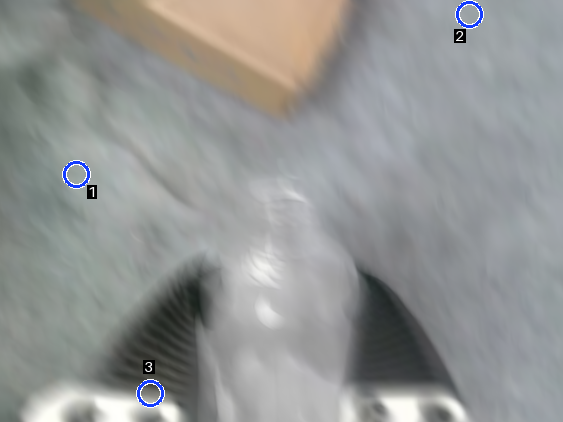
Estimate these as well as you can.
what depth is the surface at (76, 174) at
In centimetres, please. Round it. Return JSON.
{"value_cm": 23}
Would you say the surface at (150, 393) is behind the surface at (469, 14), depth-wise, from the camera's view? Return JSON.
{"value": false}
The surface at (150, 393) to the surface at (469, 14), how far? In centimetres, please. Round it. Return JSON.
{"value_cm": 32}
